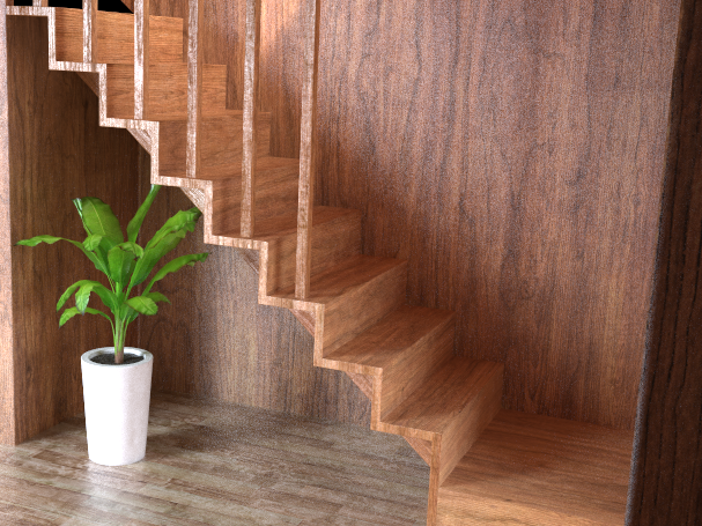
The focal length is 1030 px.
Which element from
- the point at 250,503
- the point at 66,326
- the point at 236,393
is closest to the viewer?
the point at 250,503

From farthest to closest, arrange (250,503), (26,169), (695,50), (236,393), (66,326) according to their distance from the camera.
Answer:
1. (236,393)
2. (66,326)
3. (26,169)
4. (250,503)
5. (695,50)

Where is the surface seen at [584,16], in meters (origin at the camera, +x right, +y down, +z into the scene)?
(0.81, -0.85, 3.58)

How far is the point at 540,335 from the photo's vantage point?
12.6 feet

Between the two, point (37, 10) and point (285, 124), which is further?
point (285, 124)

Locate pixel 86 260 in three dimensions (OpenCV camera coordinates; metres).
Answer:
(-1.06, -0.01, 4.07)

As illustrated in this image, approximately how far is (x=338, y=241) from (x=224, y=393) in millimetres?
986

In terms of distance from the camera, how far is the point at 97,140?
4044mm

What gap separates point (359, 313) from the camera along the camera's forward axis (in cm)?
352

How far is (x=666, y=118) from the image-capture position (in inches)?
139

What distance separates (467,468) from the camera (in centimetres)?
334

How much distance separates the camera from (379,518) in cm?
335

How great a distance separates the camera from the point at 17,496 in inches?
132

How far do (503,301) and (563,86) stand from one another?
82cm

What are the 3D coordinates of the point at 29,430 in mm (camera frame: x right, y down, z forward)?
(-1218, 635, 3852)

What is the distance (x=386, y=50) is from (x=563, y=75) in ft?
2.19

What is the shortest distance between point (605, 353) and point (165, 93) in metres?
1.86

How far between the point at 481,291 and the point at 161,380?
152 centimetres

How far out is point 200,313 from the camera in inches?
172

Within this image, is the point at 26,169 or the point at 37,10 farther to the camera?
the point at 26,169

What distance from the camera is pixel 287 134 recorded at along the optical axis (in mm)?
4069

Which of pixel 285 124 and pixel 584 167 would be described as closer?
pixel 584 167

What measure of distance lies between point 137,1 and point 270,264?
96 centimetres
